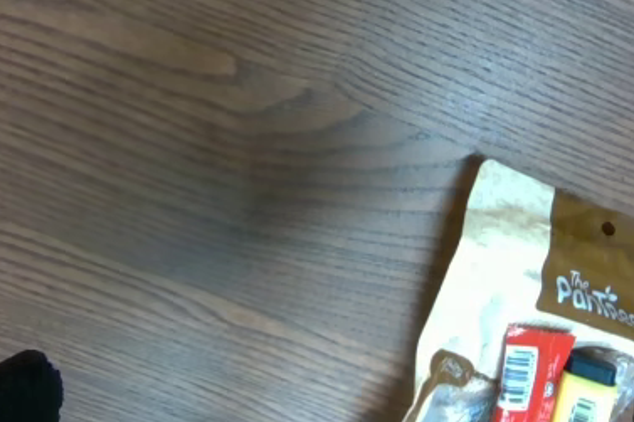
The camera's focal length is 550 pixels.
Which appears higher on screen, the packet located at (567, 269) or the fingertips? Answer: In the camera image, the packet located at (567, 269) appears higher than the fingertips.
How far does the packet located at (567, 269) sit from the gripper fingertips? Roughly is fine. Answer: 8 inches, roughly.
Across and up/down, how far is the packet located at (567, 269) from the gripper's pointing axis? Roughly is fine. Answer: Go 4 inches to the right and 3 inches down.
